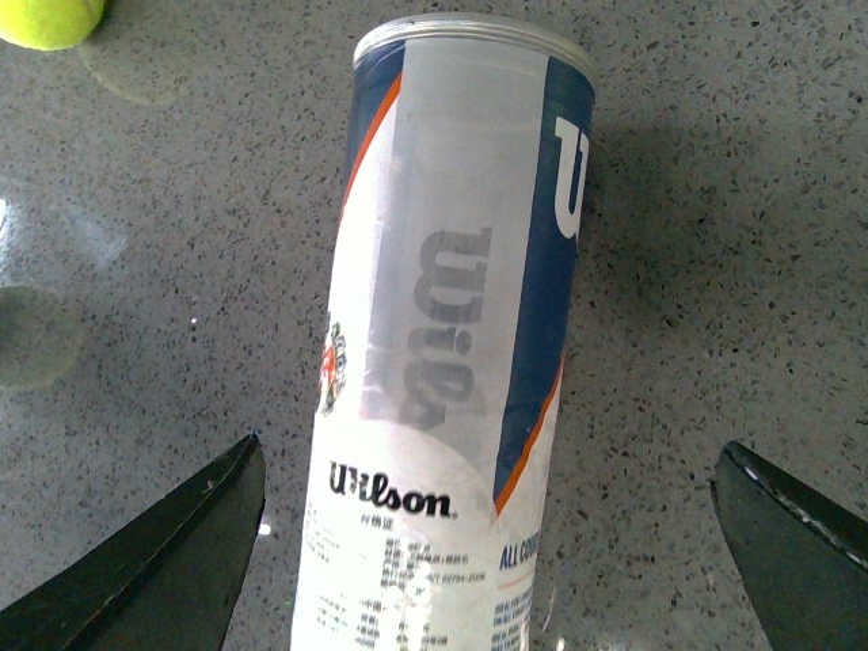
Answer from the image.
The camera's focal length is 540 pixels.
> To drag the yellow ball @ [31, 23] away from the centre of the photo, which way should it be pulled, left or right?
left
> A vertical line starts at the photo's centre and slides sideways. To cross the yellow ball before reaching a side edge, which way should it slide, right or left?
left
